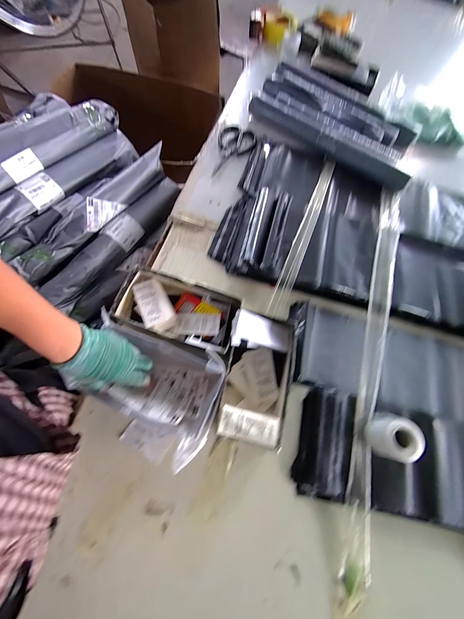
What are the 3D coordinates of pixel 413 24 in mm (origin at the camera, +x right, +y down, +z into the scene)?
(779, -1222, 1042)

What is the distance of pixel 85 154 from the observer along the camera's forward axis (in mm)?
616

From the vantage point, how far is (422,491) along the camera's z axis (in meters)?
0.379

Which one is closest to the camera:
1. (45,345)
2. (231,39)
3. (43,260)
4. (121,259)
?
(45,345)

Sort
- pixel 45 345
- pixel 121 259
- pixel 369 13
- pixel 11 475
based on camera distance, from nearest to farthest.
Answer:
pixel 11 475 → pixel 45 345 → pixel 121 259 → pixel 369 13

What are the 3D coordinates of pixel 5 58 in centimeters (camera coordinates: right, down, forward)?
(-135.7, -150.3, 145.6)

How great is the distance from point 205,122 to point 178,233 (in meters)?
0.958

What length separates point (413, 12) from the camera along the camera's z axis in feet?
3.329

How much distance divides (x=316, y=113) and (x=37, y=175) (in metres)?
0.707

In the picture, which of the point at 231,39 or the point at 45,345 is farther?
the point at 231,39

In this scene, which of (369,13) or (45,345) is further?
(369,13)

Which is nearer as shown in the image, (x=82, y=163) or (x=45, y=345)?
(x=45, y=345)

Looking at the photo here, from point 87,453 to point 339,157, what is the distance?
2.785 feet

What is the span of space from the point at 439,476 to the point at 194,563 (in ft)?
1.304

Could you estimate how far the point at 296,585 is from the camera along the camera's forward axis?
13.80 inches

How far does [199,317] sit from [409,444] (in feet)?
1.252

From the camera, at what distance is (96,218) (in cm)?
55.7

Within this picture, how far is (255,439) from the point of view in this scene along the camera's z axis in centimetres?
36.5

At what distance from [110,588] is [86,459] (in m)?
0.166

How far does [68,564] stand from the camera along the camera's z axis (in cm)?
33.7

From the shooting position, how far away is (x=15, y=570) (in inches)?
8.99

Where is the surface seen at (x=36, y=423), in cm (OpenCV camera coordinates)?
(-24.5, 14.2, 30.4)

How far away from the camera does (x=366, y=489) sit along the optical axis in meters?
0.378
